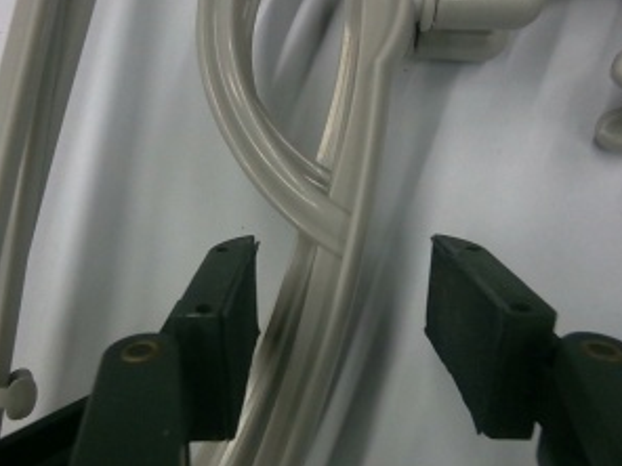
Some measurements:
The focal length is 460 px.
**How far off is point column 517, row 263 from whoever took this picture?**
Seen from the camera, point column 517, row 263 lies at a depth of 5.0 in.

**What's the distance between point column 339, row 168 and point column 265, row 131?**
The estimated distance from point column 265, row 131 to point column 339, row 168 is 0.9 in.

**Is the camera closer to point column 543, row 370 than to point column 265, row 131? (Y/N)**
Y

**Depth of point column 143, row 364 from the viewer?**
Along the camera's viewing axis, point column 143, row 364 is 2.5 in out.

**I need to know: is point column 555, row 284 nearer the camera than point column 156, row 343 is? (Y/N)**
N

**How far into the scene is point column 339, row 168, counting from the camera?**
As far as I can tell, point column 339, row 168 is 4.8 in from the camera.

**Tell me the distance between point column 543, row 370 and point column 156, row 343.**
distance from point column 543, row 370 to point column 156, row 343 is roughly 2.4 in

